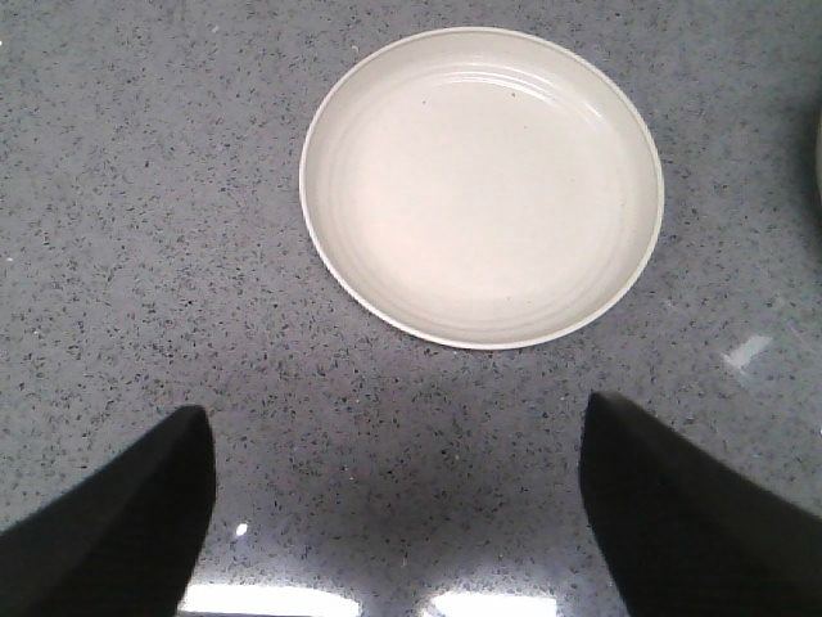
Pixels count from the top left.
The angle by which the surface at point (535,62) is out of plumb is 54 degrees.
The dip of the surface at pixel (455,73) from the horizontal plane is 26 degrees.
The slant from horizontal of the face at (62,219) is 0 degrees.
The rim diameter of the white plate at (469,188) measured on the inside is 18.6 cm.
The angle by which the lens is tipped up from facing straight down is 19 degrees.
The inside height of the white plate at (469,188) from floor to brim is 1.9 cm.
